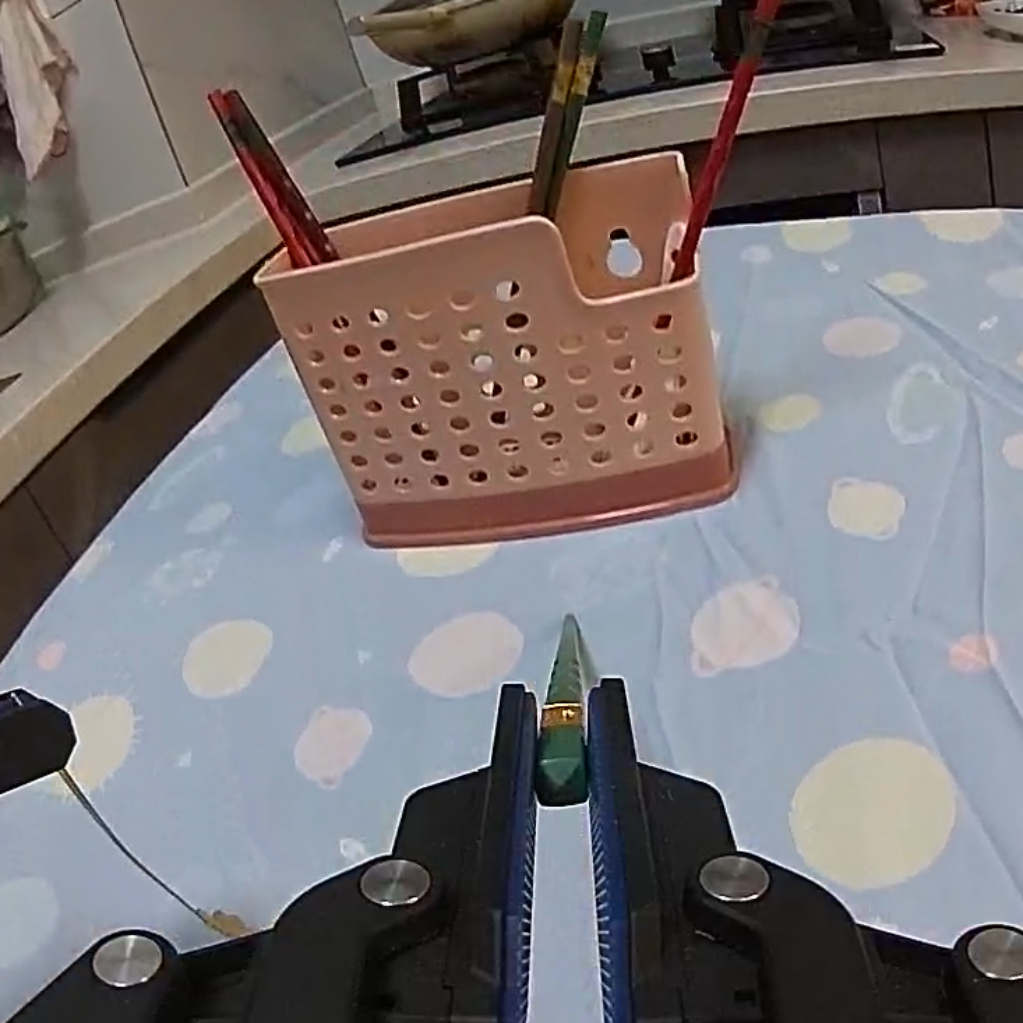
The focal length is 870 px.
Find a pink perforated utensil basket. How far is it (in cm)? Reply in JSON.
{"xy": [500, 371], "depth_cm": 35.3}
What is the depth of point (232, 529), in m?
0.469
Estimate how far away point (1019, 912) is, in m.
0.199
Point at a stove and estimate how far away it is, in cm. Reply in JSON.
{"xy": [818, 31], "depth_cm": 94.1}
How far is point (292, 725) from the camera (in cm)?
33.4
